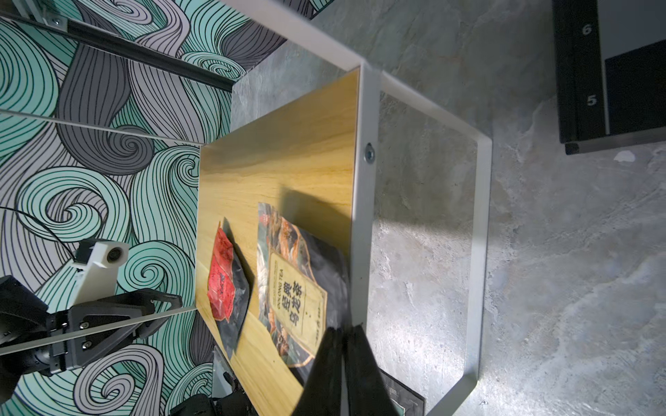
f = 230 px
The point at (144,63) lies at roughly 23.7 in from the camera.
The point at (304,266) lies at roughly 4.5 in from the camera.
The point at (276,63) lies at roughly 19.5 in from the camera.
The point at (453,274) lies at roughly 8.8 in from the camera.
